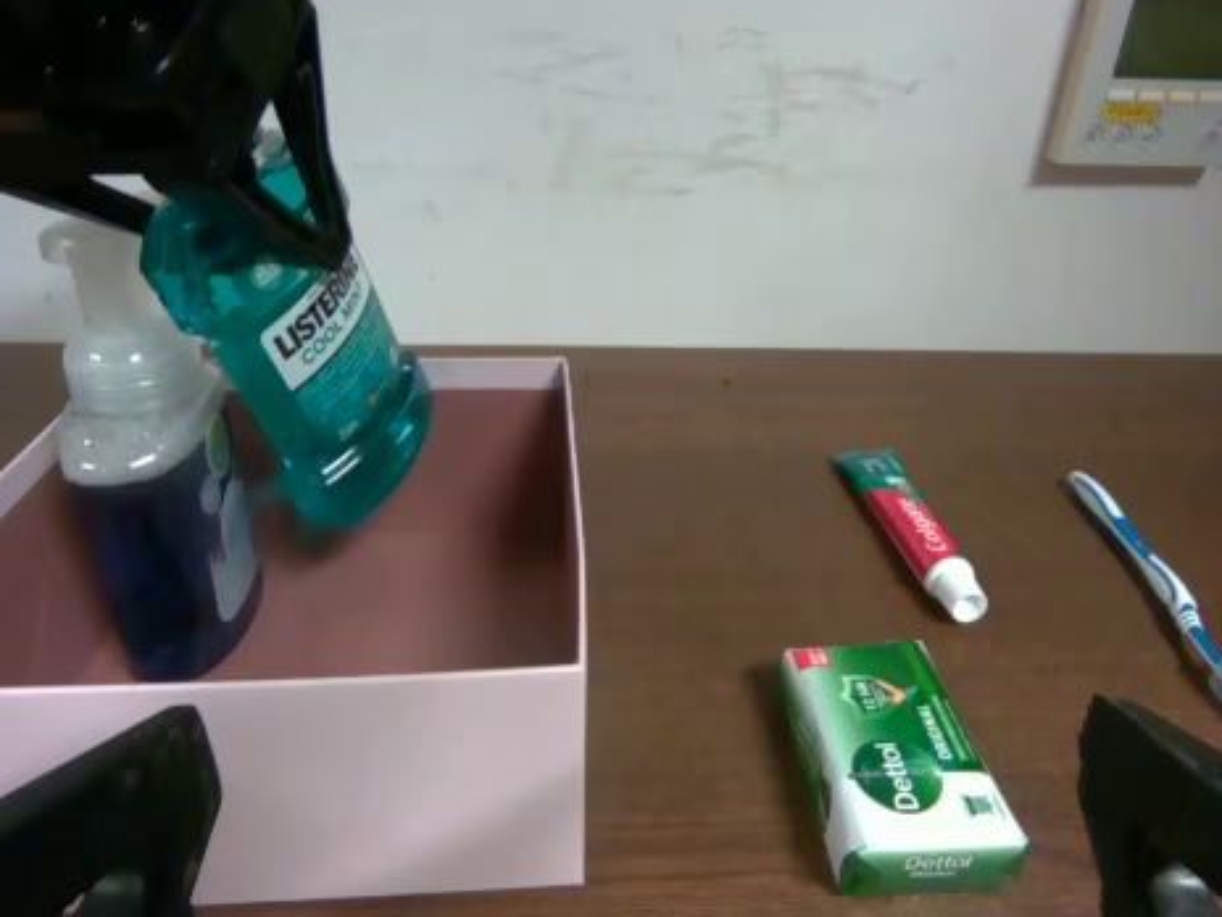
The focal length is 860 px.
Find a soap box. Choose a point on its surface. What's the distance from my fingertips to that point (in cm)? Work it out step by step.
Where the fingertips would meet: at (622, 753), depth ≈ 9.5 cm
Soap box: at (915, 815), depth ≈ 25.5 cm
Forward = object depth − fingertip depth = 25.5 − 9.5 = 16.0 cm
Right of the fingertips ≈ 8.7 cm
Down from the fingertips ≈ 7.8 cm
Distance = √(forward² + right² + down²) = √(16.0² + 8.7² + 7.8²) = 19.8 cm
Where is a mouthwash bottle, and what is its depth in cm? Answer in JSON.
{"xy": [291, 320], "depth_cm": 26.5}
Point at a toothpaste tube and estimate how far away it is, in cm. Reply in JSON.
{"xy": [875, 472], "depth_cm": 45.9}
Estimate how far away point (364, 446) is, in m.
0.311
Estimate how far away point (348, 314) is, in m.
0.289
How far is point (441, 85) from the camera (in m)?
0.537
